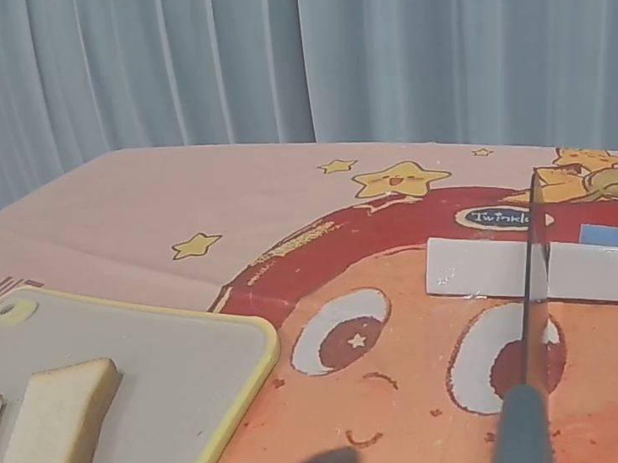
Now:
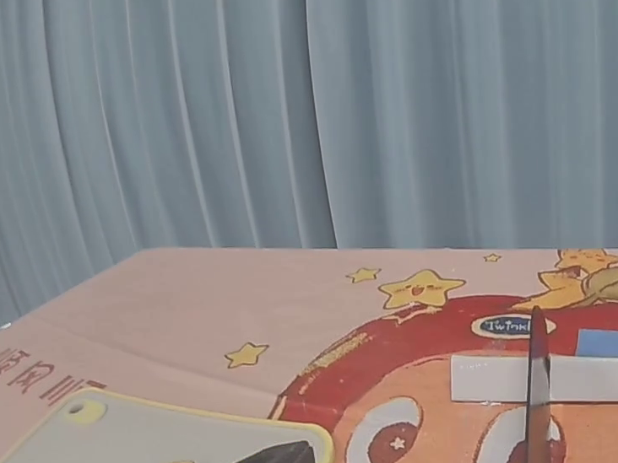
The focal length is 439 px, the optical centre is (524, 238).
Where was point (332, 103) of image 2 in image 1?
[316, 1]
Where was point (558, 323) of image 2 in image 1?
[557, 216]
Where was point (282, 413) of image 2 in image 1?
[225, 305]
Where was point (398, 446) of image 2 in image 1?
[357, 344]
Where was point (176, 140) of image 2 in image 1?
[151, 46]
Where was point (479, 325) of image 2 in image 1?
[465, 215]
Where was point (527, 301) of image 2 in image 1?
[520, 194]
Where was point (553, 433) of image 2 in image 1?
[551, 335]
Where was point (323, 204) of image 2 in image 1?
[304, 109]
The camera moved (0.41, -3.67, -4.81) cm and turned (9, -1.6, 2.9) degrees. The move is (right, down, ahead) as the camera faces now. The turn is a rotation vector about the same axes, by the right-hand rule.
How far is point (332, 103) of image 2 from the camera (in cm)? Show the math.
Same point in image 1: (316, 1)
Lens distortion: too large to triangulate
Estimated depth: about 92.2 cm
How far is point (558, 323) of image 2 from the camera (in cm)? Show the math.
Same point in image 1: (557, 216)
Lens distortion: small
With the camera's turn undone = (557, 216) rotated by (-9, 1.6, -2.9) degrees = (570, 283)
Disparity in y = 283 - 323 = -40 px
Pixels from centre = 283 - 238 = 45 px
Depth = (focal length * move down - pixels from centre * move ahead) / disparity = (439 * (-3.67) - 45 * (-4.81)) / (-40) = (-1611.13 - (-216.45)) / (-40) = -1394.68 / (-40) = 34.9 cm
